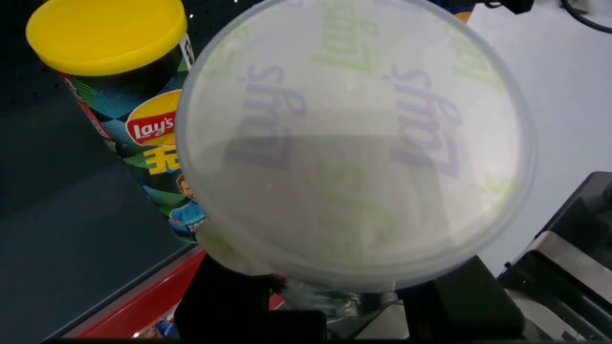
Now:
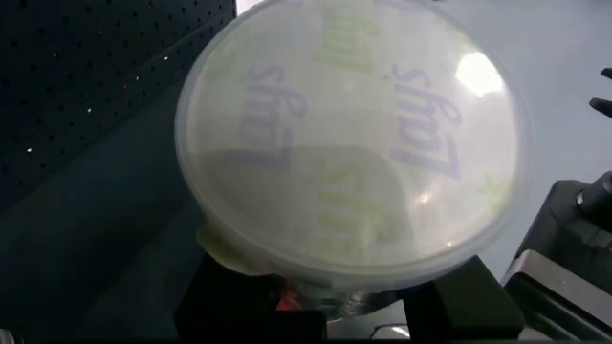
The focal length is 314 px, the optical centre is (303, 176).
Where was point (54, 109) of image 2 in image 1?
out of view
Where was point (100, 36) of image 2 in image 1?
out of view
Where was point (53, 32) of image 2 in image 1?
out of view
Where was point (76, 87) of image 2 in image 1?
out of view
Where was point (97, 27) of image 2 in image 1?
out of view
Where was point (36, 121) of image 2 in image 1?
out of view
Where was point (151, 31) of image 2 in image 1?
out of view
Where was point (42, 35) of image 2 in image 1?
out of view
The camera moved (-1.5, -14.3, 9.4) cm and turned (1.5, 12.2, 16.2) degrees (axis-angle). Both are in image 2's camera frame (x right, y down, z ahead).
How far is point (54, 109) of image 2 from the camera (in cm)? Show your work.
Same point in image 1: out of view, so can't triangulate
Depth by eye ≈ 33.9 cm
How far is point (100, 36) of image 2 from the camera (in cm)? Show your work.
Same point in image 1: out of view, so can't triangulate
Depth by eye ≈ 35.6 cm
